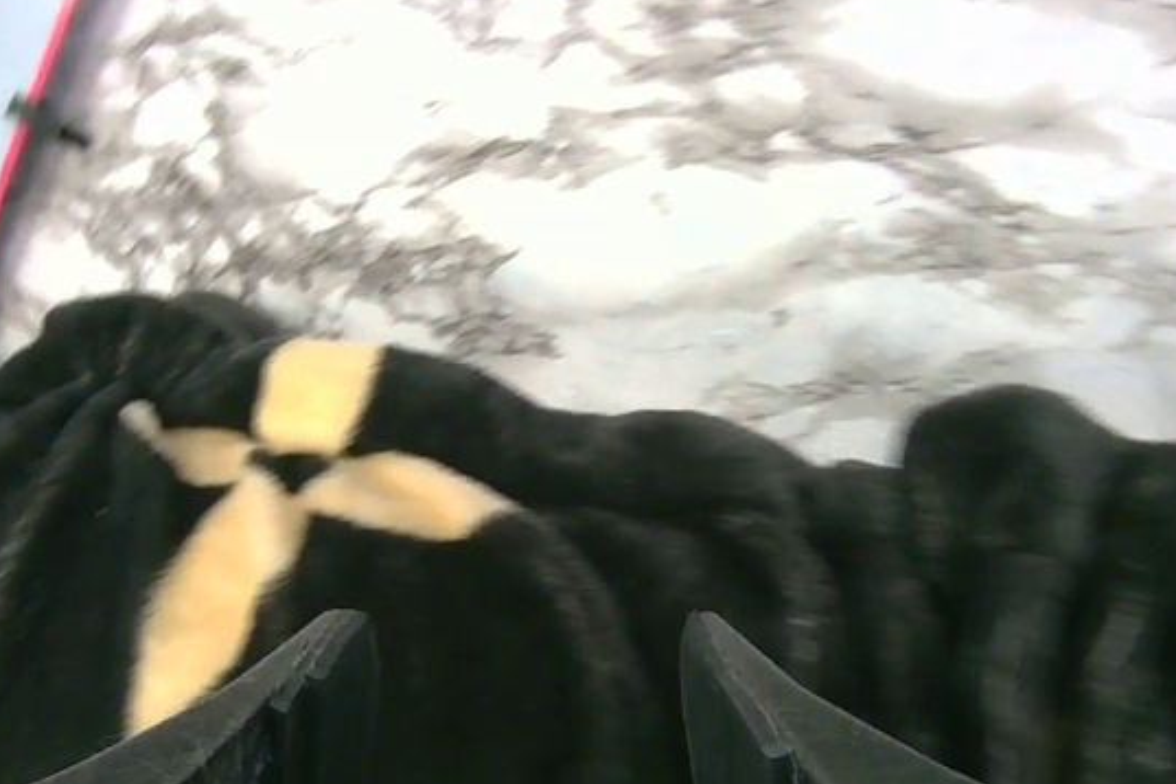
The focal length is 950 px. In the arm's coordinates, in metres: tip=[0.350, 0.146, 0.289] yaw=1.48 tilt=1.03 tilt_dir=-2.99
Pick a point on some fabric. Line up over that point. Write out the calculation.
Fabric: pixel (16, 557)
Going straight down, the gripper lands at: (622, 626)
Offset right in the picture ≈ -0.151 m
Offset up in the picture ≈ 0.016 m
Picture right, in the arm's axes = (cos(yaw), sin(yaw)) = (cos(1.48), sin(1.48)) = (0.091, 0.996)
Picture up, in the arm's axes = (-sin(yaw), cos(yaw)) = (-0.996, 0.091)
Move = offset right * picture right + offset up * picture up = -0.151 * (0.091, 0.996) + 0.016 * (-0.996, 0.091) = (-0.030, -0.149) m
Goal = tip + move = (0.350, 0.146) + (-0.030, -0.149) = (0.320, -0.003) m
Length of the move = sqrt((-0.030)^2 + (-0.149)^2) = 0.152 m
Lined up already (within 0.02 m)? 0.152 >= 0.02, so no
